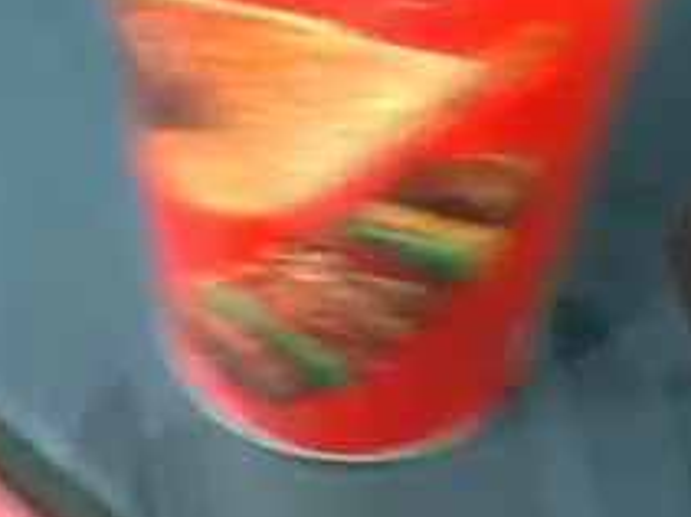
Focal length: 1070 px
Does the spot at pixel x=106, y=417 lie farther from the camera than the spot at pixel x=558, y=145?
Yes
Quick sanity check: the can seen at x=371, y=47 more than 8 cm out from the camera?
Yes
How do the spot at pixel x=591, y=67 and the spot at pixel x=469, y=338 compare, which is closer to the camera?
The spot at pixel x=591, y=67
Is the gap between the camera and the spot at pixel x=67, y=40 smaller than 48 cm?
Yes
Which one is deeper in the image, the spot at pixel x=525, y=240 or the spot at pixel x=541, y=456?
The spot at pixel x=541, y=456
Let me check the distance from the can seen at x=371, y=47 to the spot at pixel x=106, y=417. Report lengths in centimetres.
Around 11.2 cm
